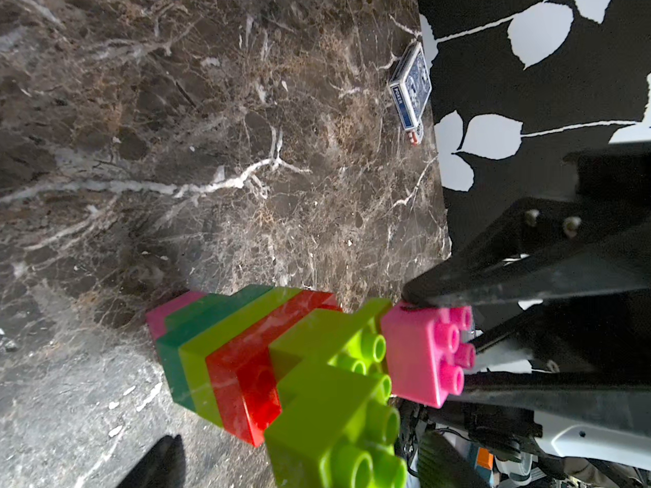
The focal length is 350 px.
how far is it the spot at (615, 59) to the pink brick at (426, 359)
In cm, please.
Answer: 62.4 cm
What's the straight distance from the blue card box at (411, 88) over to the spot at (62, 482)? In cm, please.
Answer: 48.6 cm
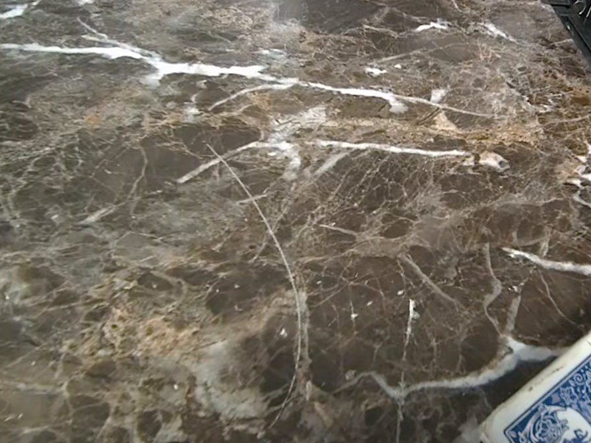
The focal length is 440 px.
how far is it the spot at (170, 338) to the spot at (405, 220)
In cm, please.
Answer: 10.8 cm
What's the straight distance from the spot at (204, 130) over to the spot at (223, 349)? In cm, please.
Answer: 11.2 cm
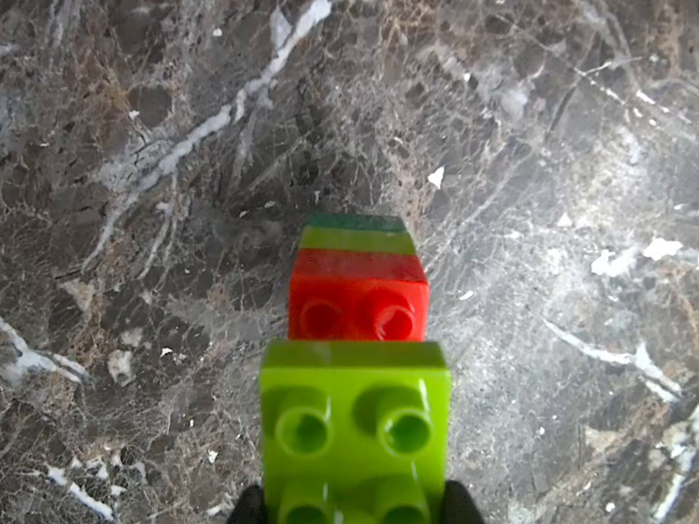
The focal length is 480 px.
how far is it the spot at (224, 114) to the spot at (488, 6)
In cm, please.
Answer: 11.0 cm
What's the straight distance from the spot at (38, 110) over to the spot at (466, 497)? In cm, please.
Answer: 20.5 cm
